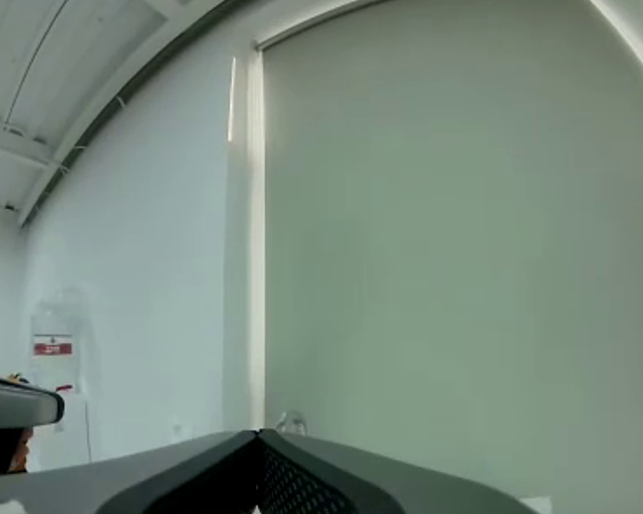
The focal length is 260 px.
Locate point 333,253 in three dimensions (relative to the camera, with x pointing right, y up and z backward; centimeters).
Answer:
(3.5, 1.0, -75.4)

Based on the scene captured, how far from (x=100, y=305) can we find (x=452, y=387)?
136.9cm

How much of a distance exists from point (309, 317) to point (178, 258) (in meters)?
0.46

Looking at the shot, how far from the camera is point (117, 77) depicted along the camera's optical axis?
1167 millimetres

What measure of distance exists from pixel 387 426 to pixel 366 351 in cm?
19.8

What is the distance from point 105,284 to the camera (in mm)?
929

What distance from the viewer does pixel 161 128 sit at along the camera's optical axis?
1031 millimetres

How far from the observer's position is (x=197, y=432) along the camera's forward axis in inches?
22.34

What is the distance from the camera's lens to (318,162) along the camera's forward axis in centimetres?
85.3

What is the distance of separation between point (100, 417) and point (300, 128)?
4.871 feet

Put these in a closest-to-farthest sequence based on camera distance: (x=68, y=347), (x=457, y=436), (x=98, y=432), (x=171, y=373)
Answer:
1. (x=457, y=436)
2. (x=171, y=373)
3. (x=98, y=432)
4. (x=68, y=347)

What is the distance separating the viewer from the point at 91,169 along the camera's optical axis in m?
1.35

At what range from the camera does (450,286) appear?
0.63 meters

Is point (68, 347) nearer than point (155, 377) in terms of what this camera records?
No

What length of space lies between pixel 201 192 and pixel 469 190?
773 millimetres

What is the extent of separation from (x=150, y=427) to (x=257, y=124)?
1.20 meters

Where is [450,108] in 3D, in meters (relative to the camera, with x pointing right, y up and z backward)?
(0.389, 0.441, -0.739)

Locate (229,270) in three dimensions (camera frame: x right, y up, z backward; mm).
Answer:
(-256, -34, -704)

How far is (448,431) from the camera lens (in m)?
0.53

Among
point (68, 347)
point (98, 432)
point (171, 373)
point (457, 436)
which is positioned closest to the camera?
point (457, 436)

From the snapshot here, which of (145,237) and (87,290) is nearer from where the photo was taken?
(145,237)

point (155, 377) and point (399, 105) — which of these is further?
point (399, 105)

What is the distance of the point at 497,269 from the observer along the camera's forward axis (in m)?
0.60
